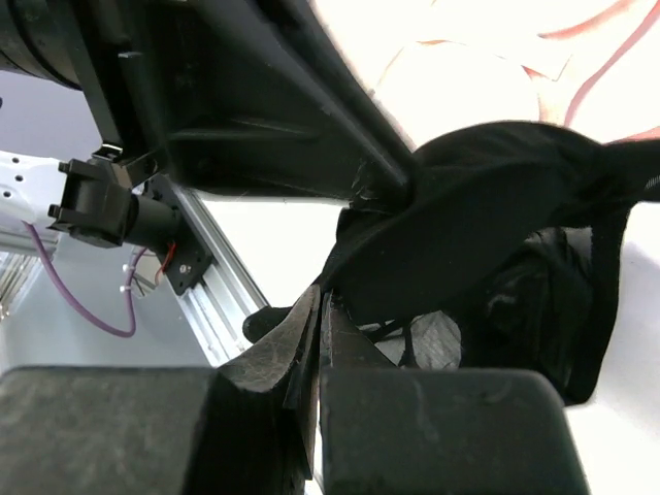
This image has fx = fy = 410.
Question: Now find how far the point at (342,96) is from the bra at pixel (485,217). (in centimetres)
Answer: 6.3

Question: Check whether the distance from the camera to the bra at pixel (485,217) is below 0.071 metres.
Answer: No.

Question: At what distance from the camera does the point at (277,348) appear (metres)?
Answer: 0.088

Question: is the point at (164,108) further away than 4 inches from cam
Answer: Yes.

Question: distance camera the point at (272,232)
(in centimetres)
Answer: 44.9

